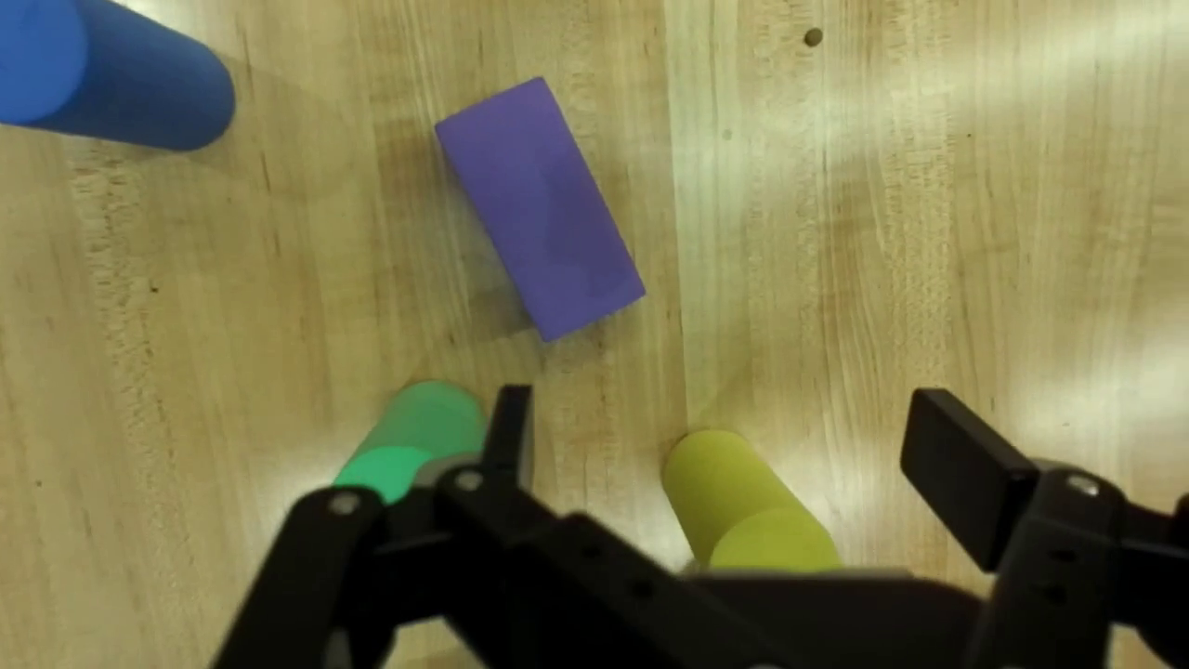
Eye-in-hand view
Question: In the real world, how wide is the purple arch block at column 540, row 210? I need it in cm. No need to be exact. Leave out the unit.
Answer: 4

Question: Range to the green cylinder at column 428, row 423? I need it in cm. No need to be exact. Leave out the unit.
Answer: 21

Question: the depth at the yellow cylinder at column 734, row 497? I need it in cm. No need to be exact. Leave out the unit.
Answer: 21

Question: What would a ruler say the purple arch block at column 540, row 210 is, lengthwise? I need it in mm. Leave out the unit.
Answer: 76

